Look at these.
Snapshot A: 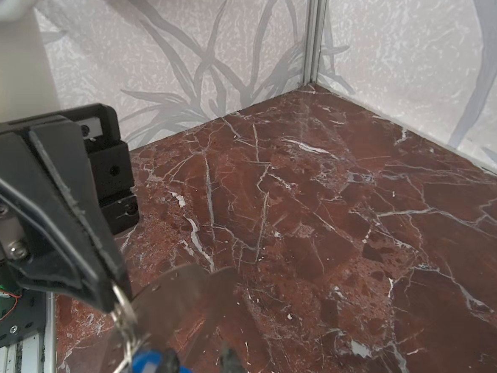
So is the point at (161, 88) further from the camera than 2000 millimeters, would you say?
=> No.
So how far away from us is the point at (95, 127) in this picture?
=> ~146 millimeters.
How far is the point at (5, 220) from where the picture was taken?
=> ~106 millimeters.
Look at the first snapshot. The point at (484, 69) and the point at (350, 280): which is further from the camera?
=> The point at (484, 69).
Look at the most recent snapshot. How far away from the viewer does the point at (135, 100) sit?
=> ~659 millimeters.
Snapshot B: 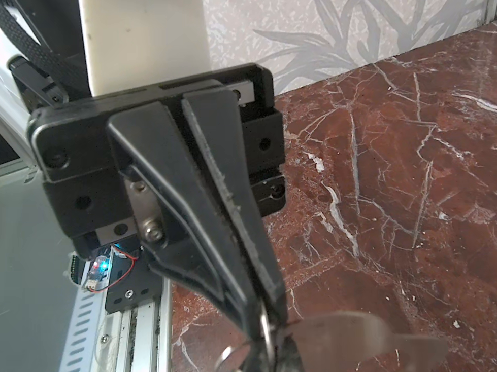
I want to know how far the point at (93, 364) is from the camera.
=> ~412 millimeters.
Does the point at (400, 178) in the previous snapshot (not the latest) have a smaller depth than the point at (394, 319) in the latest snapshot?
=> No.
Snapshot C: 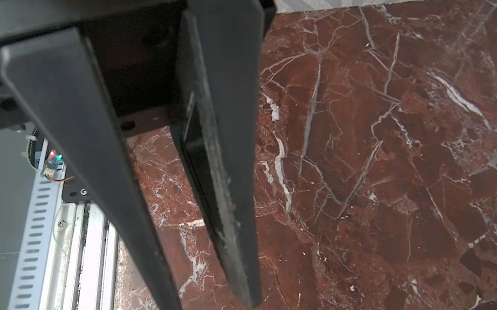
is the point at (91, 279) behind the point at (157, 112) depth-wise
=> Yes.
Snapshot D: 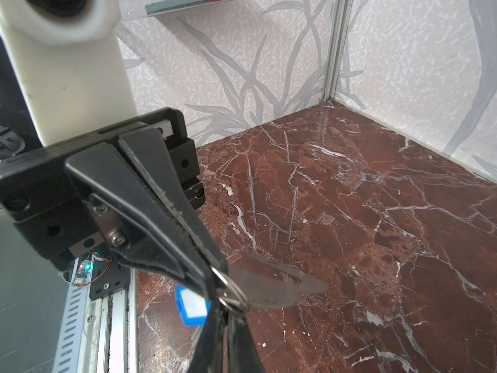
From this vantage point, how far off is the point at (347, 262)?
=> ~378 millimeters.
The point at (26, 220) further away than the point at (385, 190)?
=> No.
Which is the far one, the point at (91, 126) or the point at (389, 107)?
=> The point at (389, 107).
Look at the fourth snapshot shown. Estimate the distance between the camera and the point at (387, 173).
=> ~511 millimeters.
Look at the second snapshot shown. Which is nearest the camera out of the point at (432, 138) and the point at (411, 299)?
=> The point at (411, 299).
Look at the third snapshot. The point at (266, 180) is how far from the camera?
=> ~444 millimeters.
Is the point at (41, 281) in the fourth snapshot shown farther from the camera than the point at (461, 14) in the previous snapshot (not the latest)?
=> No.
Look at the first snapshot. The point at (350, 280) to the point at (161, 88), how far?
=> ~556 millimeters.
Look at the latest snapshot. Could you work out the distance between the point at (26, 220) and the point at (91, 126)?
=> ~53 millimeters.
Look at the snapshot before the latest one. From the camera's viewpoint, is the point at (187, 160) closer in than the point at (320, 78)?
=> Yes.
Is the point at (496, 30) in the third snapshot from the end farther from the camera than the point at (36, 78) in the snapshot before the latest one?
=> Yes.
